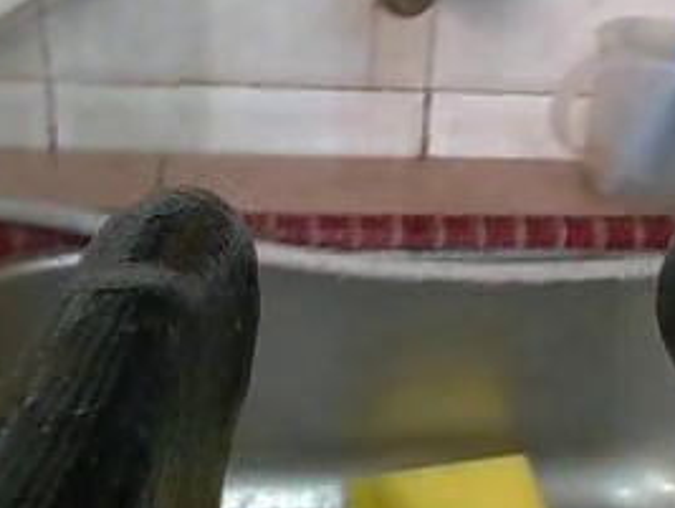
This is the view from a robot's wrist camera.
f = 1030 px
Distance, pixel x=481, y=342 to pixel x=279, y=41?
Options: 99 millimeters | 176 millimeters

176 millimeters

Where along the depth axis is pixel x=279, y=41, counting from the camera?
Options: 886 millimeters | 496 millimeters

496 millimeters

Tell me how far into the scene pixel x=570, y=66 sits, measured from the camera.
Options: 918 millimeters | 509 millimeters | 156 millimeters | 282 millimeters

509 millimeters

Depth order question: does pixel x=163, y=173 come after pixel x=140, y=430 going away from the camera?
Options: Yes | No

Yes

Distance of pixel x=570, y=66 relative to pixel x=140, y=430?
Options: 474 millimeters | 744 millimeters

474 millimeters

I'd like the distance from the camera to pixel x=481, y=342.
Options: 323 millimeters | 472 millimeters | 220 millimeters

472 millimeters

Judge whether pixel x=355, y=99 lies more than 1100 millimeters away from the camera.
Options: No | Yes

No

